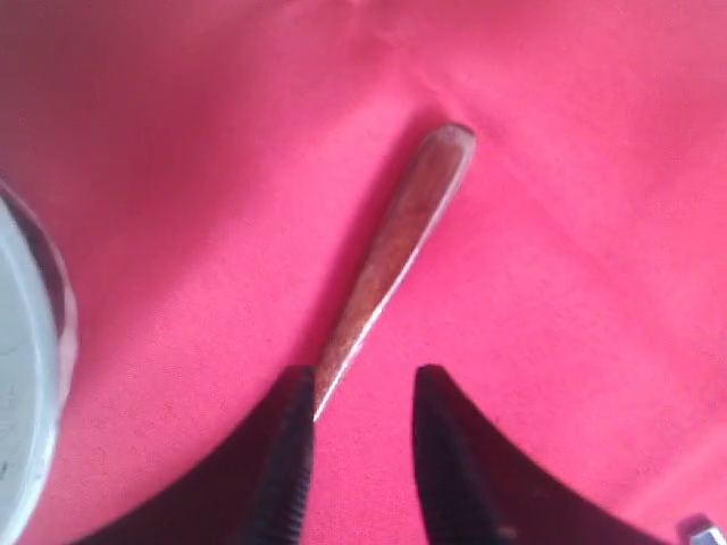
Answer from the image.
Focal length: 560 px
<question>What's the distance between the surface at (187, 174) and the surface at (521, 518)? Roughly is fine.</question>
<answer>My estimate is 12 centimetres.</answer>
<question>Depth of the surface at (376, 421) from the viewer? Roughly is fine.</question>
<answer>17 centimetres or so.</answer>
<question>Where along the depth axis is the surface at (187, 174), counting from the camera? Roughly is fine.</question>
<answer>Roughly 16 centimetres.</answer>
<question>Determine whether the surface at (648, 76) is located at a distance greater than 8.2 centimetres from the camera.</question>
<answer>yes</answer>
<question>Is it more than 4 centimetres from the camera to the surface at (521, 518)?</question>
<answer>yes</answer>
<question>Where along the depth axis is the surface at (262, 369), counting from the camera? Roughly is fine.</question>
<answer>The camera is 16 centimetres from the surface at (262, 369).</answer>
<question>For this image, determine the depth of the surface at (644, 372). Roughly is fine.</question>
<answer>Depth: 16 centimetres.</answer>
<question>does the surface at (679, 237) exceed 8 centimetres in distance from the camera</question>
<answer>yes</answer>
